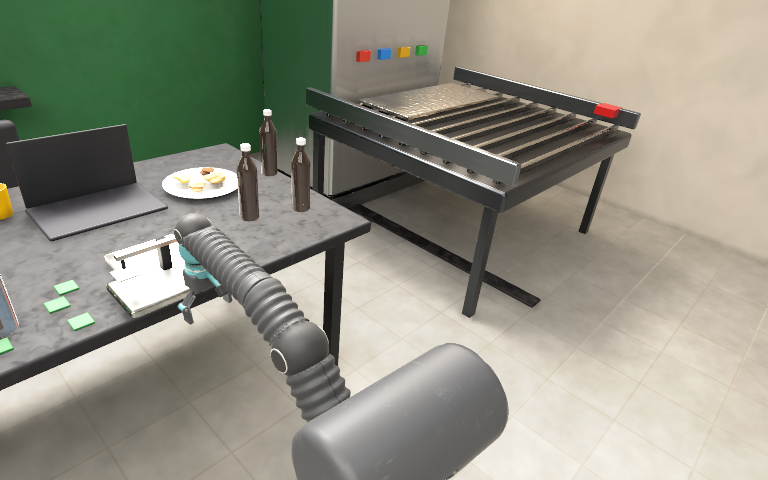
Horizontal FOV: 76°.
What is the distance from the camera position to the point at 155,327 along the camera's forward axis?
88.50 inches

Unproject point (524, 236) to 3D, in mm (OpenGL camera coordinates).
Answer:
(938, 23, -3302)

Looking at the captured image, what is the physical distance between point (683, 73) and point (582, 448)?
103.74 inches

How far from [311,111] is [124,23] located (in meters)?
1.213

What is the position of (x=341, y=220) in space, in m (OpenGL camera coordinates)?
(-0.149, 0.068, -1.728)

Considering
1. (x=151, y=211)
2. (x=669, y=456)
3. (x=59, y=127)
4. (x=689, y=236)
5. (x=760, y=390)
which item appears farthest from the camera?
(x=689, y=236)

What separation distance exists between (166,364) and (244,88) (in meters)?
2.348

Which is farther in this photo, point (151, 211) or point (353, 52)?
point (353, 52)

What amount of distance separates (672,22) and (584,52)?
23.12 inches

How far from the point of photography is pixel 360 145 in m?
2.617

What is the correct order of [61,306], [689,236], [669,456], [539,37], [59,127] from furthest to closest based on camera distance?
1. [539,37]
2. [689,236]
3. [59,127]
4. [669,456]
5. [61,306]

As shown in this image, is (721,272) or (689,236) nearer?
(721,272)

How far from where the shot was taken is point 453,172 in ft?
7.416

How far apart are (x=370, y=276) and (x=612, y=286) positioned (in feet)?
4.623

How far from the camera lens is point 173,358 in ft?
6.875

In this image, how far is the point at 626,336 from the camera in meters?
2.486

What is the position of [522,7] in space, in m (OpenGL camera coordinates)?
(1.080, 1.812, -3.853)

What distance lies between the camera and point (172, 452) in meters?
1.720

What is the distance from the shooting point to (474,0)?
4.111 m

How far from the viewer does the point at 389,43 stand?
3.074 m

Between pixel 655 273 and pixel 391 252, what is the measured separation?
1629 millimetres

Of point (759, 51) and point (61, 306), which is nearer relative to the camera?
point (61, 306)

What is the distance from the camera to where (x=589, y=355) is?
234.0 centimetres
